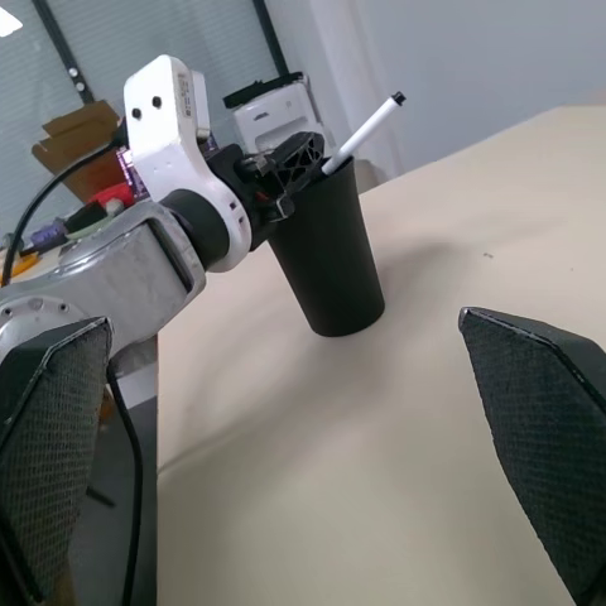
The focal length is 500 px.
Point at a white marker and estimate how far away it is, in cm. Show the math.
Position in the image: (394, 101)
Edge pixels: (324, 172), (402, 94)
Size in pixels = √((402 − 324)² + (172 − 94)²) = 110 px
Real size ≈ 6.1 cm
Depth = focal length × real size ÷ size in pixels = 500 × 6.1 ÷ 110 = 27.7 cm
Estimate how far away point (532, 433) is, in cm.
7.7
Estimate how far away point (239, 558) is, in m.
0.234
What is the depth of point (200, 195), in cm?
25.9
